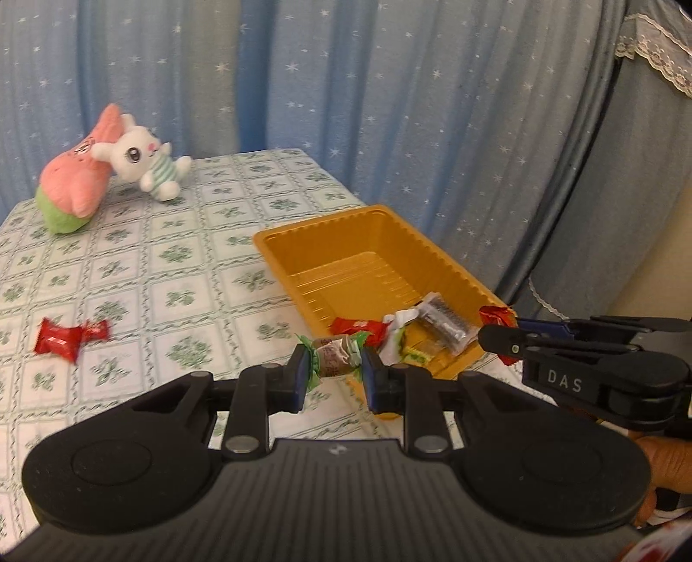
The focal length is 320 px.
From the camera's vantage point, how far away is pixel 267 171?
67.5 centimetres

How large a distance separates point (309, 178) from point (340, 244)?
264 millimetres

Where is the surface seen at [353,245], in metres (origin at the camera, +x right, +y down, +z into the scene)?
(0.024, -0.043, 0.481)

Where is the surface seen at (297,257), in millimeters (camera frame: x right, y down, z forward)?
(-54, -23, 432)

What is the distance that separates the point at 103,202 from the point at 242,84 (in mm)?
449

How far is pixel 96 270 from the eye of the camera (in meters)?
0.39

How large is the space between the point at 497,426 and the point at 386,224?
16.97 inches

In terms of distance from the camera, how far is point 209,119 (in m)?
0.67

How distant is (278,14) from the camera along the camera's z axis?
59.8 cm

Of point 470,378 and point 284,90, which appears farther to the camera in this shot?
point 284,90

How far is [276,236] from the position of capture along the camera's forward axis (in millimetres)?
403

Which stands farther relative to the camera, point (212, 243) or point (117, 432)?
point (212, 243)

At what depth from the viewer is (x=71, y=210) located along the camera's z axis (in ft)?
1.29

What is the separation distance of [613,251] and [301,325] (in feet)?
3.54

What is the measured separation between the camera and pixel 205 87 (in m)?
0.62

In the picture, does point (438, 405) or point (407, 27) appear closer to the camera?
point (438, 405)

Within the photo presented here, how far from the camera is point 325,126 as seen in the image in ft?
2.74
